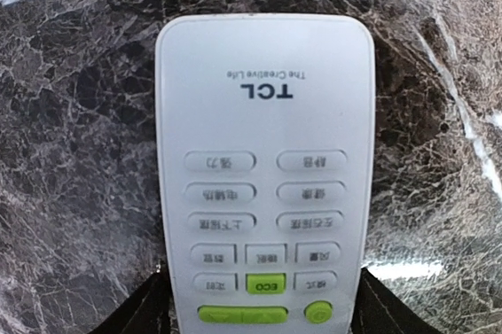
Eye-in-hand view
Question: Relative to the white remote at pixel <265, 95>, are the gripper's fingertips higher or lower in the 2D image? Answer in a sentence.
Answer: In the 2D image, the gripper's fingertips appear lower than the white remote at pixel <265, 95>.

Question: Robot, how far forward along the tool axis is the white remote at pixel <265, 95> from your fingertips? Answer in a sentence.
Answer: Projected onto the approach axis, the distance from the fingertips to the white remote at pixel <265, 95> comes to 0.2 in.

